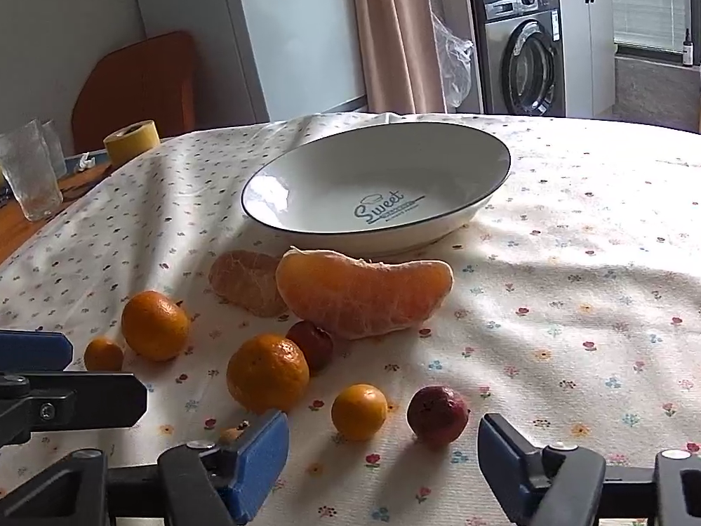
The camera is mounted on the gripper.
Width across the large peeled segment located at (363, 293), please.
Approx. 4.2cm.
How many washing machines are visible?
Just one
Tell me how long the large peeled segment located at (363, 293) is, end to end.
Approx. 8.7cm.
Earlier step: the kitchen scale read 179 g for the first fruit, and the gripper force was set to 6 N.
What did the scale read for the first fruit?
The scale read 179 g for the first fruit.
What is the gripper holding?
Nothing; its jaws are open
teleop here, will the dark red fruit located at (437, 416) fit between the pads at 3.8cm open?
Yes.
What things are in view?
There are small orange and dark red fruits, peeled citrus segments, a white dish, a flowered tablecloth, a roll of tape, a clear glass, a chair, a curtain, a washing machine and gripper jaws.
